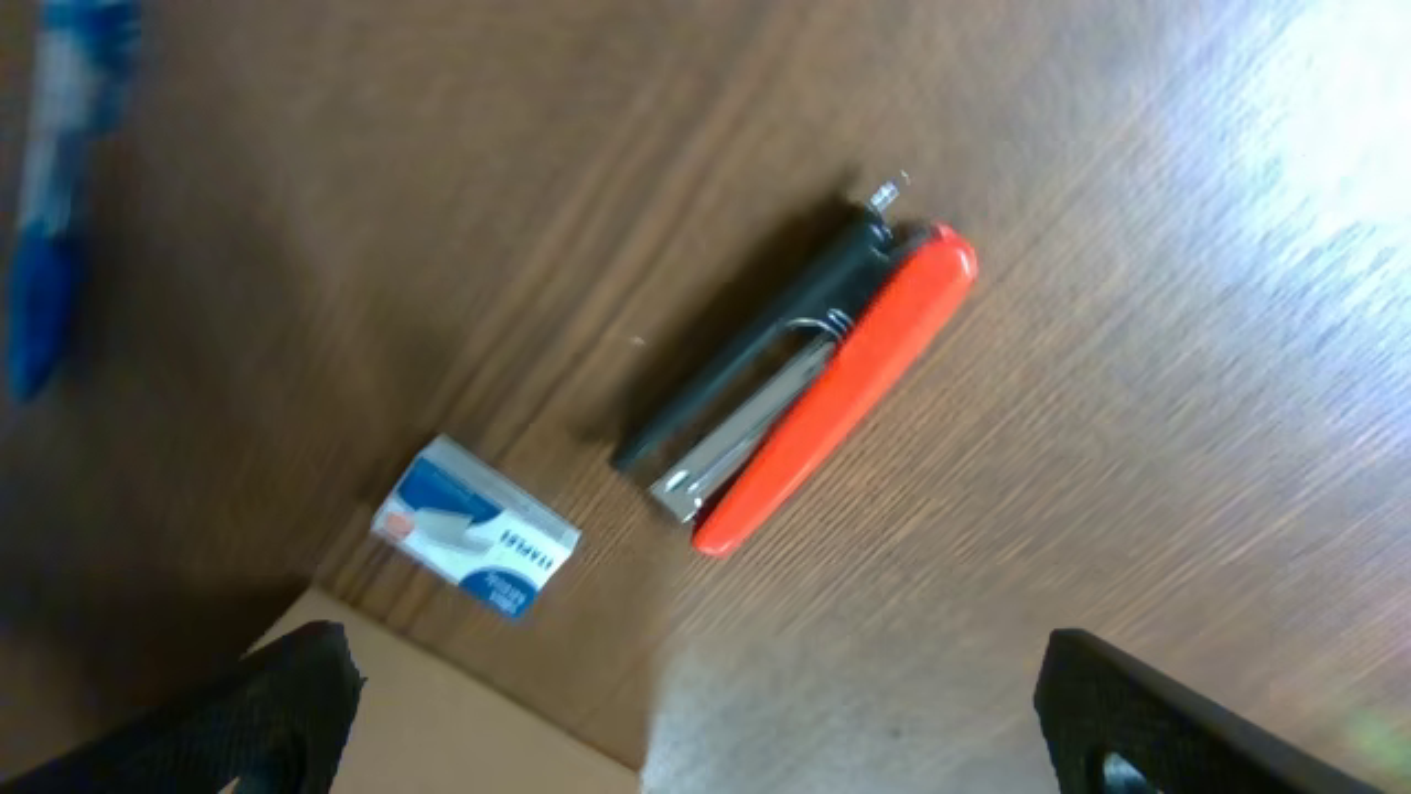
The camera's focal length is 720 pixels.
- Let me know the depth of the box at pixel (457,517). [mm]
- 205 millimeters
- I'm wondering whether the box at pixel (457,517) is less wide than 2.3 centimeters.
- no
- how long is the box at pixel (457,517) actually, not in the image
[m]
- 0.051 meters
